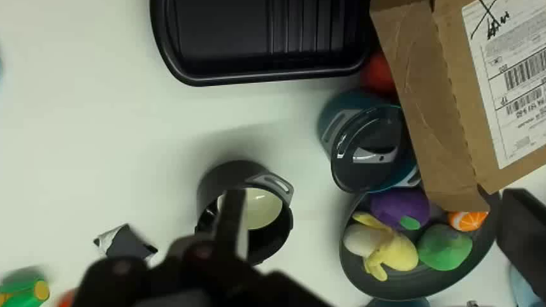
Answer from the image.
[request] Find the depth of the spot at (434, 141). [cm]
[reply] 51.7
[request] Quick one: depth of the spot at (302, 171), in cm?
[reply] 62.8
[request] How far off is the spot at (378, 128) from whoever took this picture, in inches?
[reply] 20.0
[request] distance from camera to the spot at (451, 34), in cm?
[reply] 43.6
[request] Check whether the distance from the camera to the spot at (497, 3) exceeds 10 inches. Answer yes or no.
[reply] yes
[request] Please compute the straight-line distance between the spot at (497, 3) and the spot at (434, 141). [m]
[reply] 0.156
